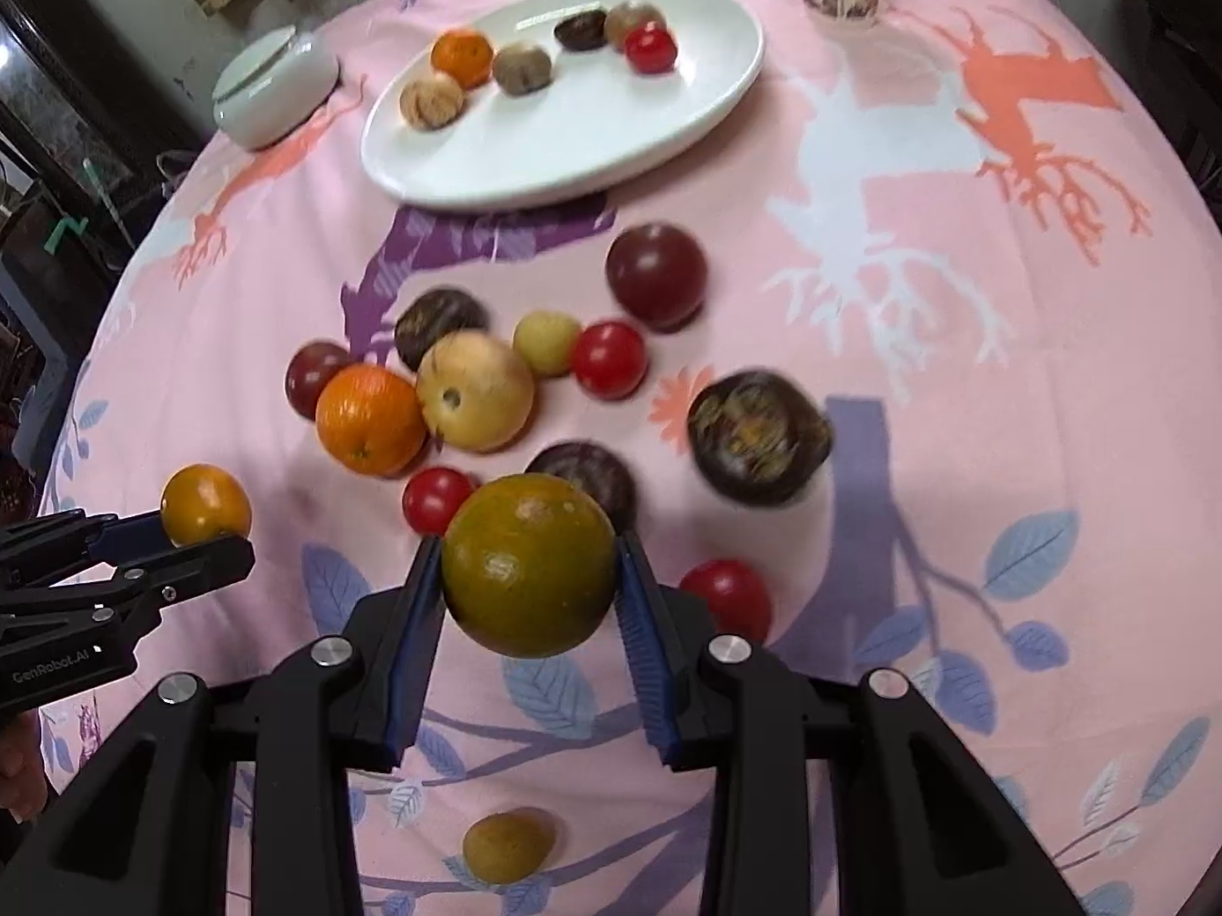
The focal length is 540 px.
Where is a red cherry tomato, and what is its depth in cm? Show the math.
Location: (611, 355)
Edge pixels: (610, 321), (610, 399)
Apparent span = 399 - 321 = 78 px
Physical span ≈ 2.9 cm
Depth = focal length · physical span / apparent span = 540 · 2.9 / 78 = 20.1 cm
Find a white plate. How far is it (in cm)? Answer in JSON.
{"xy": [601, 124], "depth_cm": 27.2}
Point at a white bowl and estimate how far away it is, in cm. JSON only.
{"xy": [283, 77], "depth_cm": 40.0}
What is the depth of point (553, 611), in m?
0.102
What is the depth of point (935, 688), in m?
0.122
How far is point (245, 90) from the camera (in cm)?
39.4
